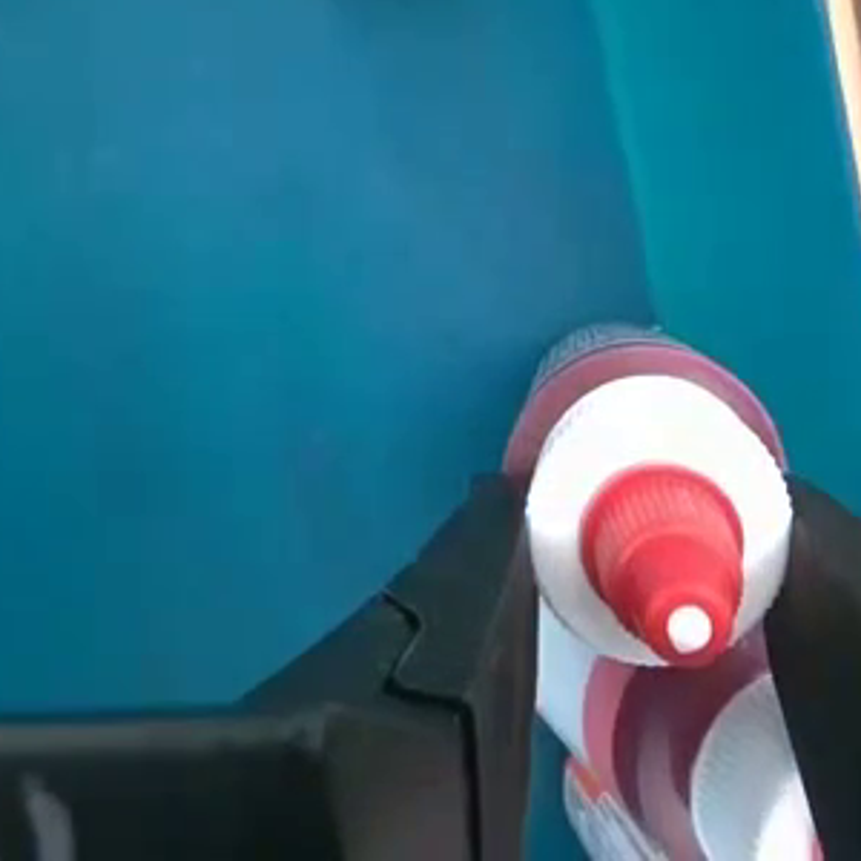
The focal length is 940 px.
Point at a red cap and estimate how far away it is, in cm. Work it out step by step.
Pixel: (658, 532)
Edge pixels: (661, 469), (661, 655)
Size in pixels = 655 − 469 = 186 px
True size ≈ 1.7 cm
Depth = focal length × true size / size in pixels = 940 × 1.7 / 186 = 8.6 cm
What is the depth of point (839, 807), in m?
0.080
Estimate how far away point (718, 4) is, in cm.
16.8
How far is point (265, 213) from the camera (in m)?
0.182
